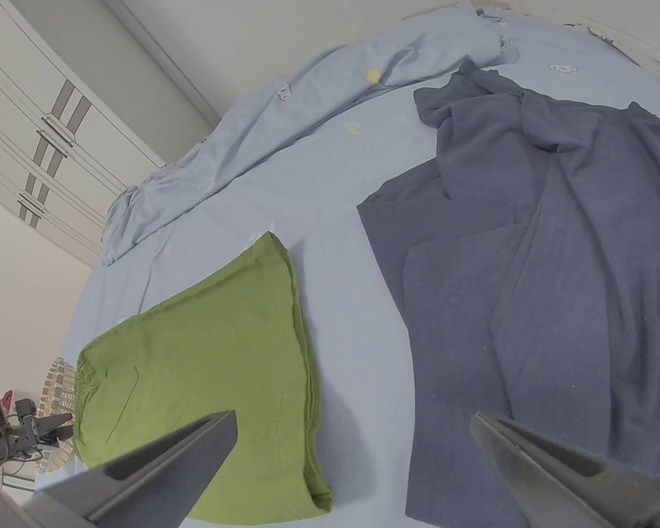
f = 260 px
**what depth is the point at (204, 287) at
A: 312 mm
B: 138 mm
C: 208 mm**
A

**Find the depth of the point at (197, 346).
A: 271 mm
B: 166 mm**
A

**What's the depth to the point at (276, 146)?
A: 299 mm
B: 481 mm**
B

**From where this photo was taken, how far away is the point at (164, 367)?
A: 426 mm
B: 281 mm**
B

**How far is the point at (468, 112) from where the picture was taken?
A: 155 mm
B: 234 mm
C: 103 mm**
B

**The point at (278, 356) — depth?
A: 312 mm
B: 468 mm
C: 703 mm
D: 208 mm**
D

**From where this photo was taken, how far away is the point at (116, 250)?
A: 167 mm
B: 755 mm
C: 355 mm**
B

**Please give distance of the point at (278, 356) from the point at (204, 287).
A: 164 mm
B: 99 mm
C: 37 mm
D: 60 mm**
A

